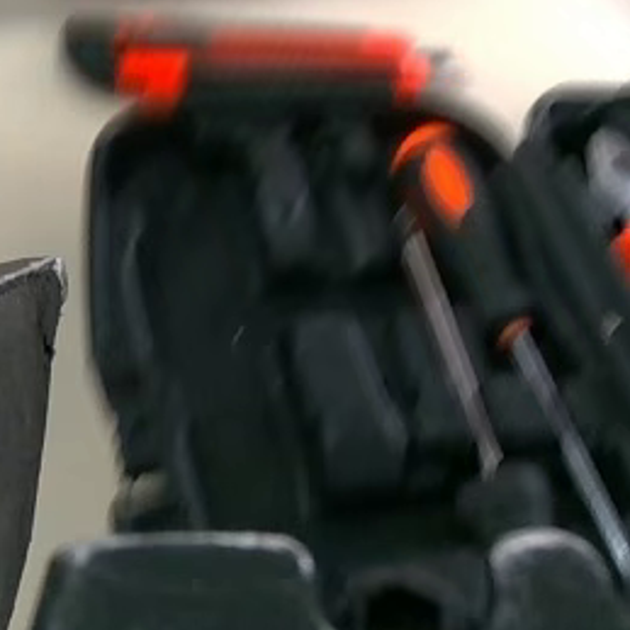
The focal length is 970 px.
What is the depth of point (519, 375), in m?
0.26
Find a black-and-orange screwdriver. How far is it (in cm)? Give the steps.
Position in the image: (171, 62)
Opposite edges: (69, 59), (431, 81)
Size in the image = √((431 − 69)² + (81 − 59)²) = 363 px
Physical size ≈ 12.9 cm
Distance = focal length × physical size / size in the image = 970 × 12.9 / 363 = 34.5 cm
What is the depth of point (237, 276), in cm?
28.7
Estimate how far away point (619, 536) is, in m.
0.24
